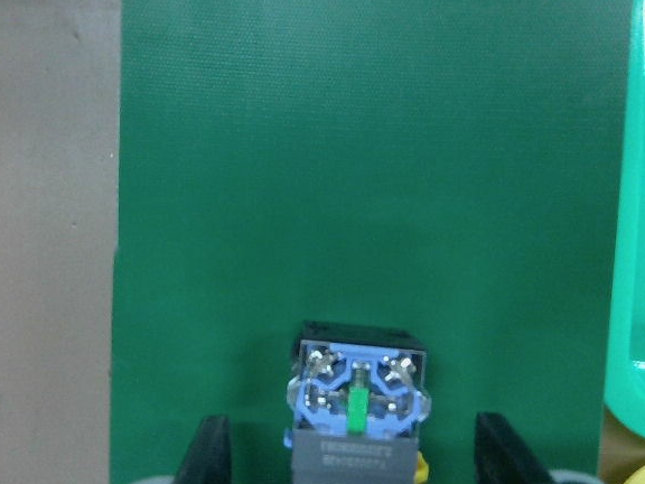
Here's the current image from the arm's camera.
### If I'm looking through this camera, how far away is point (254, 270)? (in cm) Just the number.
15.2

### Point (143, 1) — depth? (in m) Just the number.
0.147

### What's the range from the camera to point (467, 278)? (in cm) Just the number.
15.3

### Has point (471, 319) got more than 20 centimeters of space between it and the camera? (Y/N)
N.

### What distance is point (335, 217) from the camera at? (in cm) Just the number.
15.1

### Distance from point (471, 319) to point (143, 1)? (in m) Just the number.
0.132

